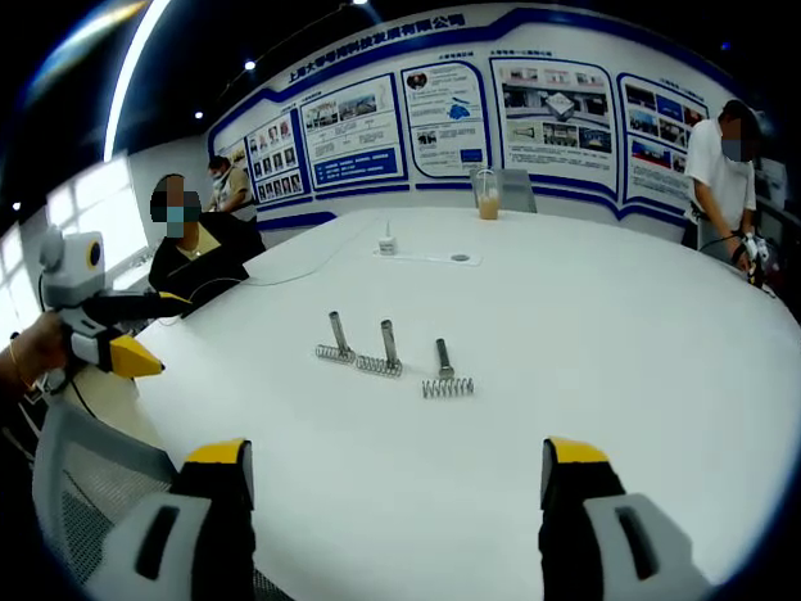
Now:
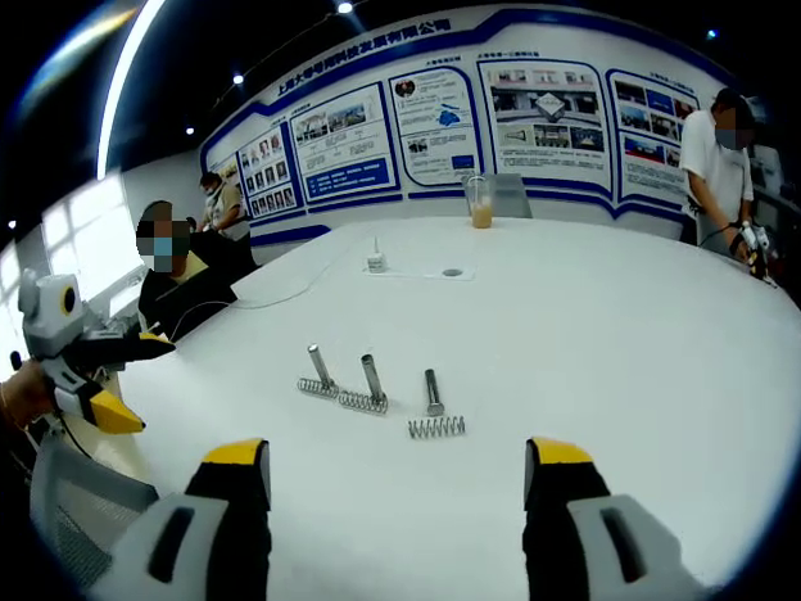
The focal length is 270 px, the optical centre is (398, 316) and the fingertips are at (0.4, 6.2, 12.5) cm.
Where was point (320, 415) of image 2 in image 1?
[335, 379]
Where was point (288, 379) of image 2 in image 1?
[304, 347]
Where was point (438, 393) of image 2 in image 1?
[448, 359]
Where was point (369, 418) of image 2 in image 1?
[383, 380]
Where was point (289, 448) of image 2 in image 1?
[300, 415]
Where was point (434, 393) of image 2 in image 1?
[444, 360]
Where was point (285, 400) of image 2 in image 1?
[301, 366]
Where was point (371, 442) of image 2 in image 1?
[384, 404]
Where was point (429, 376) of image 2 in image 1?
[439, 344]
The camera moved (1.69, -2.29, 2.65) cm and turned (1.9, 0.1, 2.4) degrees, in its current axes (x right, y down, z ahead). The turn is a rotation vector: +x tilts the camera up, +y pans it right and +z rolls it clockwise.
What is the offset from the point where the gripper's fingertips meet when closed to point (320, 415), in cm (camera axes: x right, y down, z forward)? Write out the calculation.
Same point in image 1: (335, 379)
Lens distortion: too large to triangulate
Depth by eye ≈ 27.0 cm
Right of the camera ≈ -8.5 cm
Down from the camera ≈ 10.7 cm
From the fingertips = (right, down, depth) - fingertips = (-8.5, 10.7, 27.0) - (0.4, 6.2, 12.5) = (-8.9, 4.5, 14.5) cm
Between the fingers? no
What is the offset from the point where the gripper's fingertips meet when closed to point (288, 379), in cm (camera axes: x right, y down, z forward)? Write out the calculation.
Same point in image 1: (304, 347)
Lens distortion: too large to triangulate
Depth by eye ≈ 33.0 cm
Right of the camera ≈ -14.6 cm
Down from the camera ≈ 8.4 cm
From the fingertips = (right, down, depth) - fingertips = (-14.6, 8.4, 33.0) - (0.4, 6.2, 12.5) = (-15.0, 2.2, 20.5) cm
Between the fingers? no
